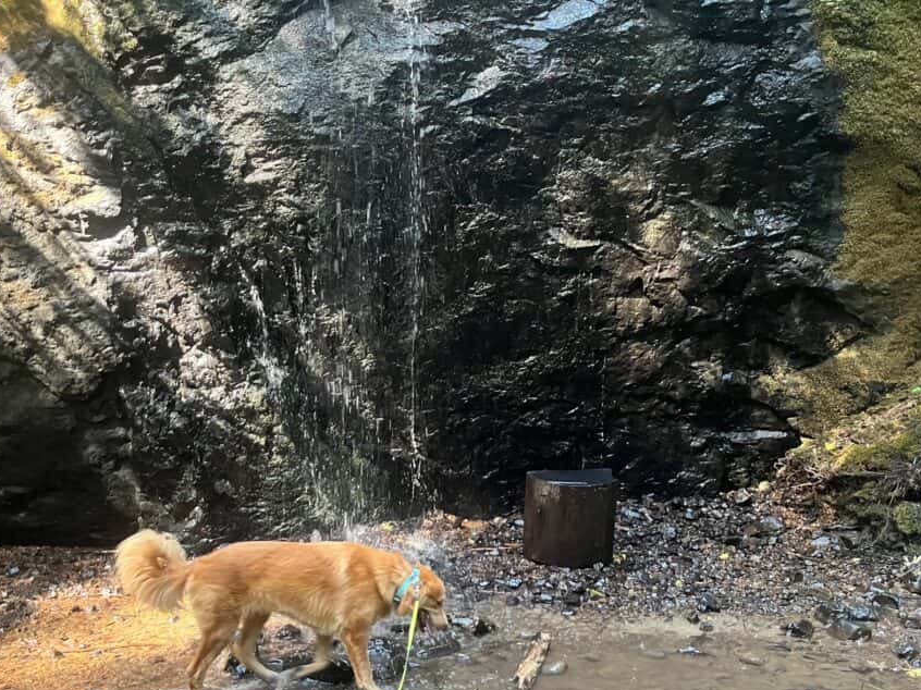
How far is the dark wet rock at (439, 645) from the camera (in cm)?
472.3
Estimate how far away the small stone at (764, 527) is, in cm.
653.1
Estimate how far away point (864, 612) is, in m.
5.07
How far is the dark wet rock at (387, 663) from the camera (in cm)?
457.0
